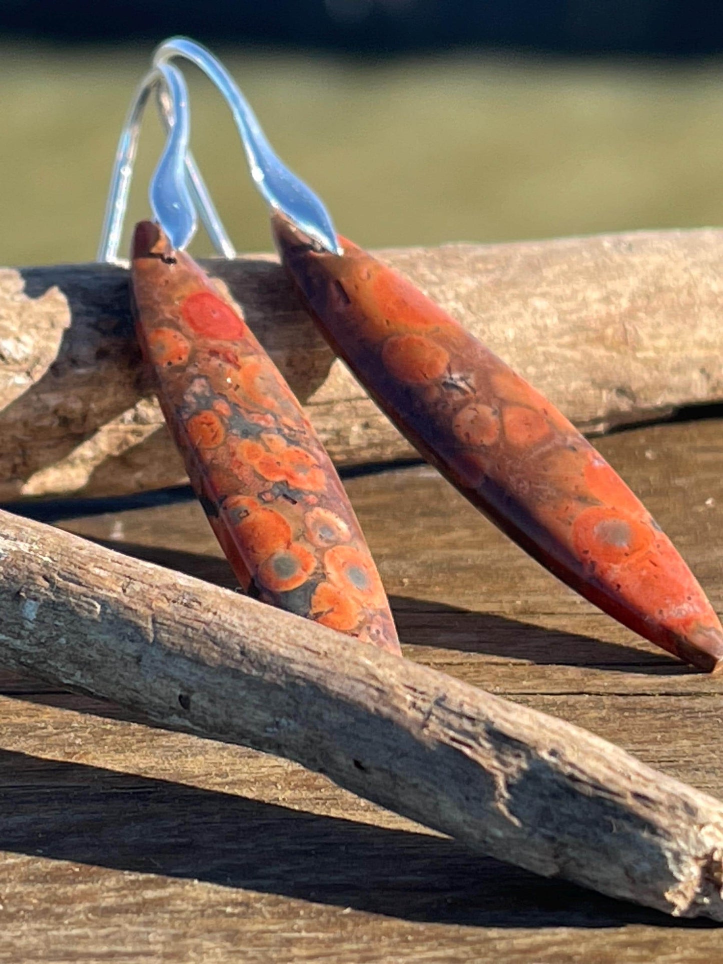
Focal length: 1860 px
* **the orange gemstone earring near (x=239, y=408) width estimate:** 1.0 cm
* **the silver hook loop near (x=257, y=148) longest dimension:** 2.4 cm
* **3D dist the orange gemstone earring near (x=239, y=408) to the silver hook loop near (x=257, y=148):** 3.2 cm
